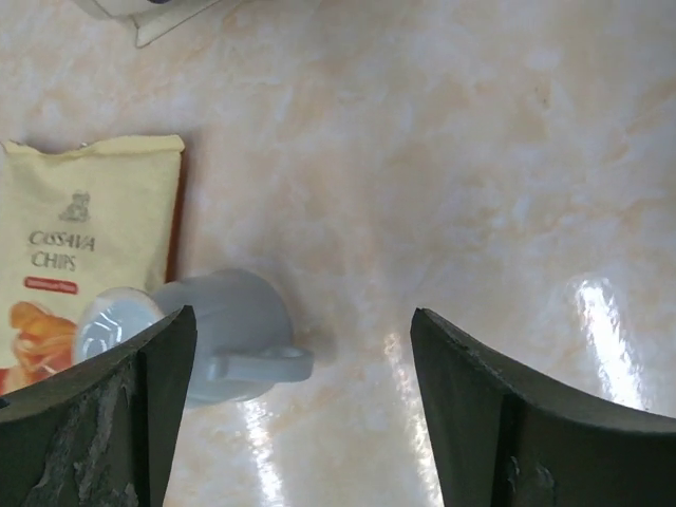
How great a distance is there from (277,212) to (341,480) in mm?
168

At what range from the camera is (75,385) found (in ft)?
0.270

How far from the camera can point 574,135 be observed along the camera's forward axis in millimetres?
239

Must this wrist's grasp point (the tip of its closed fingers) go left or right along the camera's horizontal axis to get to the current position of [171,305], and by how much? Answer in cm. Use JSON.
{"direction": "left", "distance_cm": 7.2}

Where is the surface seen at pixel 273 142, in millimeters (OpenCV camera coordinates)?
(-43, -74, 301)

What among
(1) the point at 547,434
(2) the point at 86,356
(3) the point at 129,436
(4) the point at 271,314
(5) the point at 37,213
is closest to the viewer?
(1) the point at 547,434

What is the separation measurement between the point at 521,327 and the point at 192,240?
218 mm

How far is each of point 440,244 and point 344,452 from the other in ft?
0.442

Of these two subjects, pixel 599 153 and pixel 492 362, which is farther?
pixel 599 153

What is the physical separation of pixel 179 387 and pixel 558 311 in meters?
0.191

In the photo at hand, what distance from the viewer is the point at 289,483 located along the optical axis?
281mm

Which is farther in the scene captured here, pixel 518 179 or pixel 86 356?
pixel 518 179

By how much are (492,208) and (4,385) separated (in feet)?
1.244

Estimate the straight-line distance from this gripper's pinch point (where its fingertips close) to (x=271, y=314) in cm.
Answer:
13.2

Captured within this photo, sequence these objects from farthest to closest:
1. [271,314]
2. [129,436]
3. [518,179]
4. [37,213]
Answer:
[37,213]
[271,314]
[518,179]
[129,436]

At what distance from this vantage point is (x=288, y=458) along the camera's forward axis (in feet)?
0.925

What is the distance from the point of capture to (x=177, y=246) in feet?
1.059

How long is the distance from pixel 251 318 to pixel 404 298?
8.8 cm

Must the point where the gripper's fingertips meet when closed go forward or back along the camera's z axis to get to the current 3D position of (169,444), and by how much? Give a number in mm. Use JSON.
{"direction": "back", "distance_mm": 30}

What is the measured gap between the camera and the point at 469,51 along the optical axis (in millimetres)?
260

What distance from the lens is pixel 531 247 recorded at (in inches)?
9.54

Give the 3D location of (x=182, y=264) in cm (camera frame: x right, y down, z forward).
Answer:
(-11.1, 0.8, 32.0)

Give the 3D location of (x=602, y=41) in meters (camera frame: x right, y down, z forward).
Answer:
(0.134, -0.108, 0.237)

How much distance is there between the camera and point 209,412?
0.305 m

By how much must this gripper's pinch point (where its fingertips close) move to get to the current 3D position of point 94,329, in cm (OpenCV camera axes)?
(-10.9, 1.6, 7.1)

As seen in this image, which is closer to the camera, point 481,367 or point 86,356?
point 481,367

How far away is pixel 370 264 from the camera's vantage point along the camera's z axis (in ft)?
0.893
